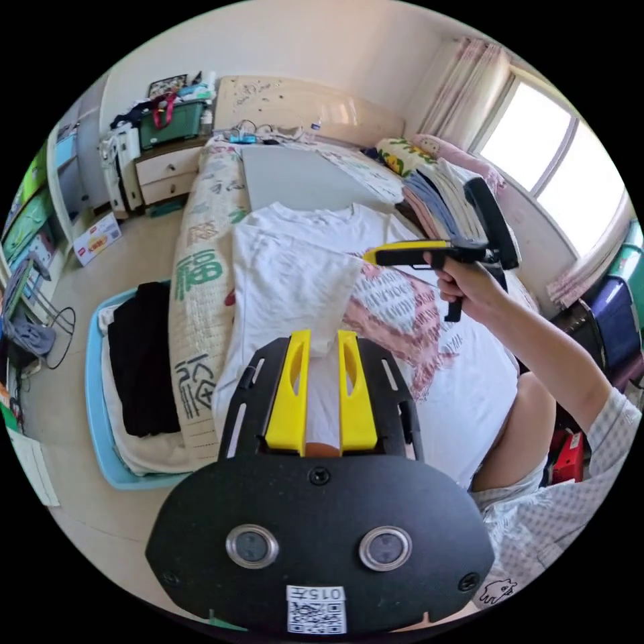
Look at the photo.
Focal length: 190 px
Can you tell how far the spot at pixel (203,343) is from the camera? About 24.8 cm.
Is the spot at pixel (283,189) out past 100 cm from the camera? True or false? False.
Measure the spot at pixel (203,343) to the spot at pixel (383,312), straight line. About 30.8 cm.
If I'm looking through this camera, how far away is the spot at pixel (213,270)? About 31.4 cm.
Find the distance between the spot at pixel (442,398) and the camera. About 27.6 cm.
What's the camera depth reading for the spot at pixel (377,327)? About 31.6 cm.
From where this photo was taken, how far away is the spot at pixel (383,312)? About 33.7 cm.
what depth is the spot at pixel (299,304) at About 29.7 cm.
